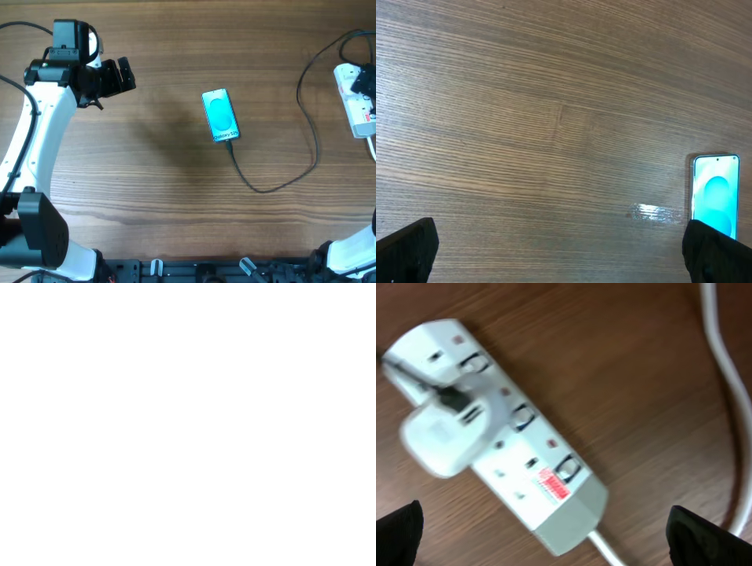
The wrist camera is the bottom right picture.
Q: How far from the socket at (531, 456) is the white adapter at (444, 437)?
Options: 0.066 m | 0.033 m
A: 0.066 m
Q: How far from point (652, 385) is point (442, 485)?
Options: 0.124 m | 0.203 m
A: 0.203 m
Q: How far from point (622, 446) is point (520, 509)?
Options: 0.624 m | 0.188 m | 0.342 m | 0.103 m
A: 0.103 m
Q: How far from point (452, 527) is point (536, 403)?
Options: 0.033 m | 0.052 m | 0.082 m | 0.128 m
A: 0.128 m
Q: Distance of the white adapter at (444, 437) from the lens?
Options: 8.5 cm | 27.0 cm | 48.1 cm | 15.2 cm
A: 15.2 cm
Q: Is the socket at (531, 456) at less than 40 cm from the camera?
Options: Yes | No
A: Yes
